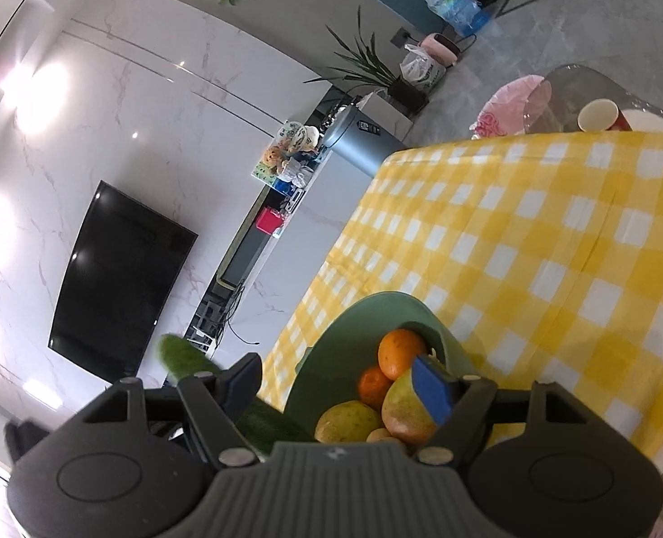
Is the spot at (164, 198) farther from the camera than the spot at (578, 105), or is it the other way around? The spot at (164, 198) is the more distant one.
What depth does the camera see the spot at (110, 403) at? 7 cm or so.
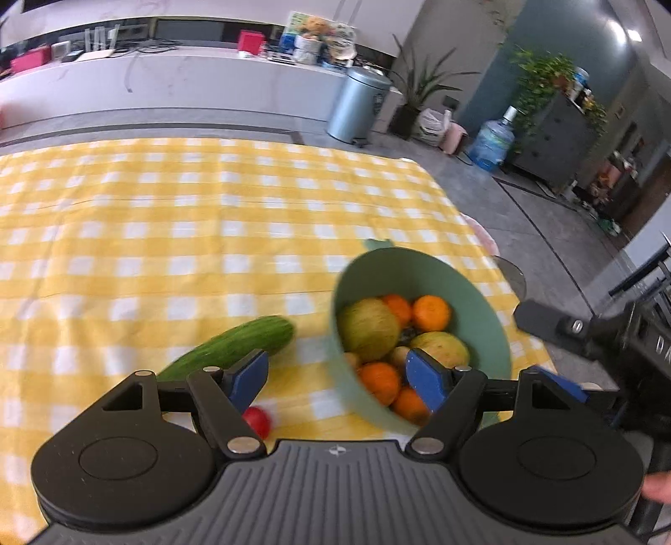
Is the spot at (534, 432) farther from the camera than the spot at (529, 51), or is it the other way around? The spot at (529, 51) is the more distant one.
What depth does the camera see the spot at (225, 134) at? 128 cm or so.
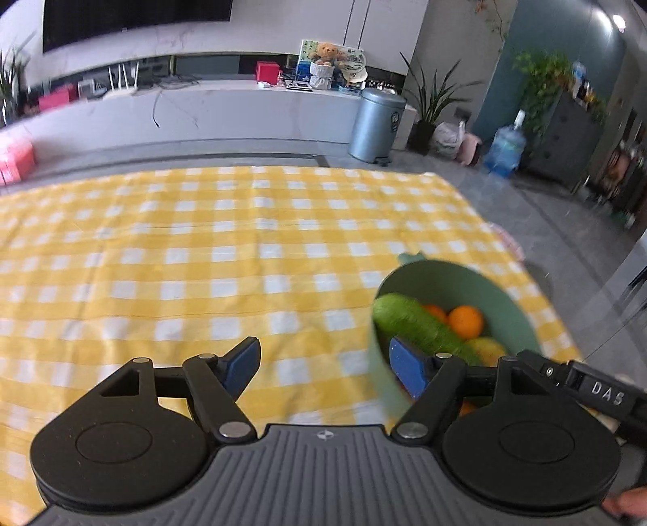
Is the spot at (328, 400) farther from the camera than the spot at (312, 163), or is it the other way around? The spot at (312, 163) is the more distant one.
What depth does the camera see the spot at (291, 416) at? 25 cm or so.
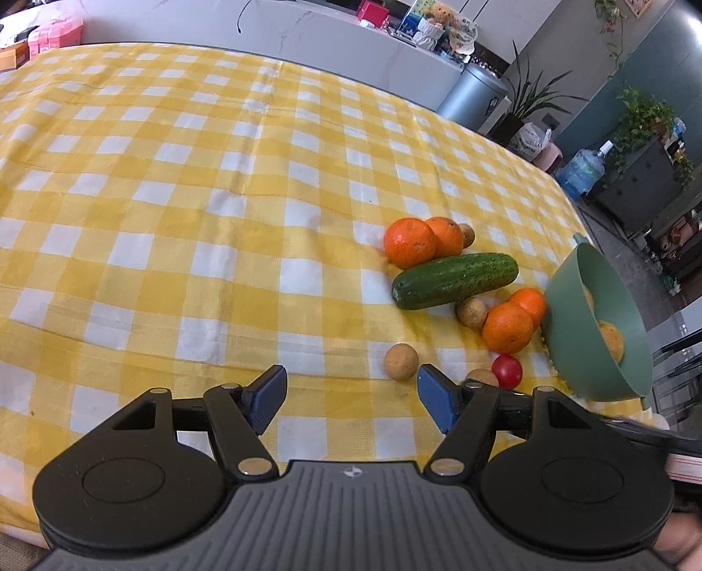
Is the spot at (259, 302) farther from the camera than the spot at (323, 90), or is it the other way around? The spot at (323, 90) is the more distant one.
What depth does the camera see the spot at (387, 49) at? 129 cm or so.
